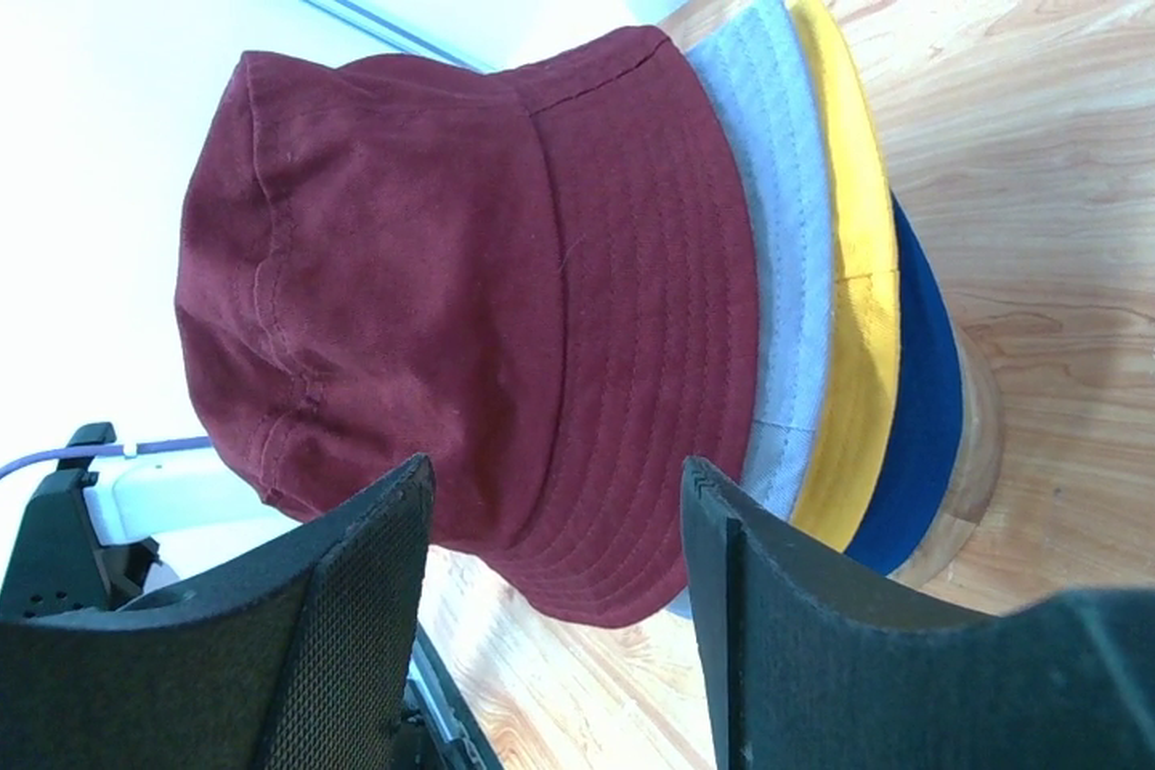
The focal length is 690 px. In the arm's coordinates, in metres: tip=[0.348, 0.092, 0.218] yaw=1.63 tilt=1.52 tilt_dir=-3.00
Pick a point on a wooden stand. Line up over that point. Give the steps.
Wooden stand: at (974, 482)
Spot straight below the gripper: (1057, 623)
Offset right in the image ≈ -0.004 m
Offset up in the image ≈ 0.053 m
Image right, in the arm's axes = (cos(yaw), sin(yaw)) = (cos(1.63), sin(1.63)) = (-0.059, 0.998)
Image up, in the arm's axes = (-sin(yaw), cos(yaw)) = (-0.998, -0.059)
Move = offset right × image right + offset up × image up = -0.004 × (-0.059, 0.998) + 0.053 × (-0.998, -0.059) = (-0.053, -0.007) m
Target = tip + move = (0.348, 0.092) + (-0.053, -0.007) = (0.295, 0.085) m
Length of the move = √((-0.053)² + (-0.007)²) = 0.053 m
Lined up before the move (within 0.02 m)? 0.053 ≥ 0.02, so no
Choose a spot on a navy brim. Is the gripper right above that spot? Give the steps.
Navy brim: at (926, 424)
Spot straight below the gripper: (1057, 623)
Offset right in the image ≈ 0.024 m (measured in the arm's xy plane; from this camera angle, the point appears left of the landing spot)
Offset up in the image ≈ 0.039 m
Image right, in the arm's axes = (cos(yaw), sin(yaw)) = (cos(1.63), sin(1.63)) = (-0.059, 0.998)
Image up, in the arm's axes = (-sin(yaw), cos(yaw)) = (-0.998, -0.059)
Move = offset right × image right + offset up × image up = 0.024 × (-0.059, 0.998) + 0.039 × (-0.998, -0.059) = (-0.040, 0.022) m
Target = tip + move = (0.348, 0.092) + (-0.040, 0.022) = (0.308, 0.114) m
Length of the move = √((-0.040)² + 0.022²) = 0.046 m
Lined up (within 0.02 m)? 0.046 ≥ 0.02, so no
